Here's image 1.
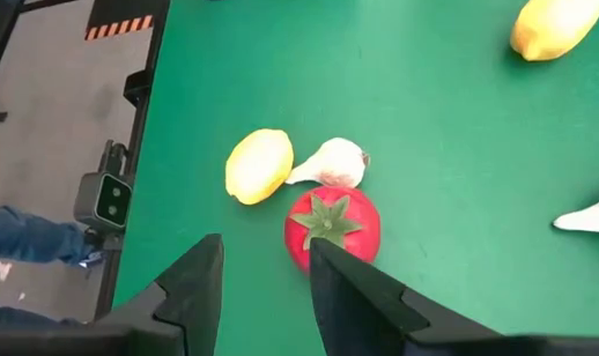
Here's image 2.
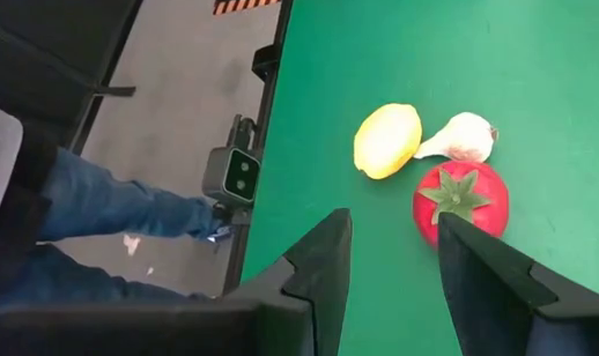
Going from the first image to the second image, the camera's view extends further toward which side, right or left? left
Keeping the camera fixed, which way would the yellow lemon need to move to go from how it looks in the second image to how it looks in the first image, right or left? left
